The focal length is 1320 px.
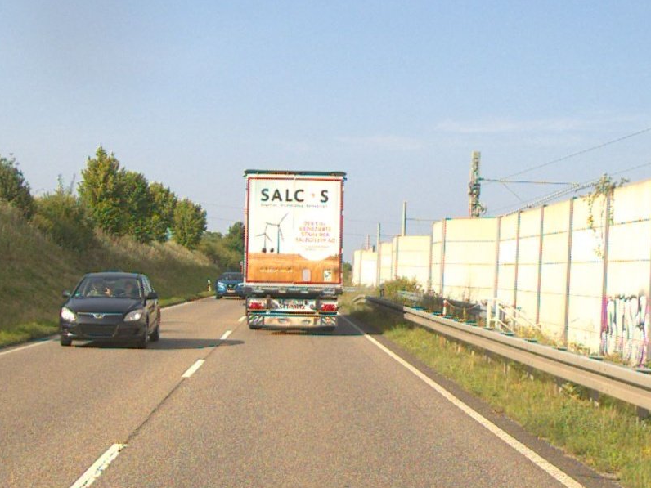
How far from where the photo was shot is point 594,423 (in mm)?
12974

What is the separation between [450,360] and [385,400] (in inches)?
243

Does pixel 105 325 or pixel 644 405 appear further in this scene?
pixel 105 325

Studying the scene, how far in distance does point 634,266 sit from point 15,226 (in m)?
32.8

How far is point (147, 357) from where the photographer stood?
23386 millimetres

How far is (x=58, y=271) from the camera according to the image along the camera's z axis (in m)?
58.1

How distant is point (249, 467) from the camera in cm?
1031

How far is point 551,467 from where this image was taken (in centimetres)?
1062

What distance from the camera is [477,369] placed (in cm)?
2032

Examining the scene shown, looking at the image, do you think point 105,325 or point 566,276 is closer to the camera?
point 105,325

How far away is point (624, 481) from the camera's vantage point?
10.1 m

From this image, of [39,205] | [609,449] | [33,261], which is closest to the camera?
[609,449]

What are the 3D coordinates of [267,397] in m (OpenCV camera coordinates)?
(-0.71, 1.82, 16.36)

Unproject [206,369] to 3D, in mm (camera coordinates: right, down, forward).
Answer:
(-1855, 1872, 20472)

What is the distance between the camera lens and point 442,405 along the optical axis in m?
15.7

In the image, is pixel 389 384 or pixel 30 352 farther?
pixel 30 352

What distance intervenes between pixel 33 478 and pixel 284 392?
7696 mm

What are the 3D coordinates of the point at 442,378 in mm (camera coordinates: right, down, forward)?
(1749, 1923, 19786)

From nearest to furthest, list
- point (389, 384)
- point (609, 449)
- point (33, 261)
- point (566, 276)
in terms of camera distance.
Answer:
1. point (609, 449)
2. point (389, 384)
3. point (566, 276)
4. point (33, 261)

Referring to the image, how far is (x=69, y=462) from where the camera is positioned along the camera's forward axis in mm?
10343

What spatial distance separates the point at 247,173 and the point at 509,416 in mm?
19334

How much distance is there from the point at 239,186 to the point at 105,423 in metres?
20.3

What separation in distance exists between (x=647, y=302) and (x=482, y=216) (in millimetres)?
26083
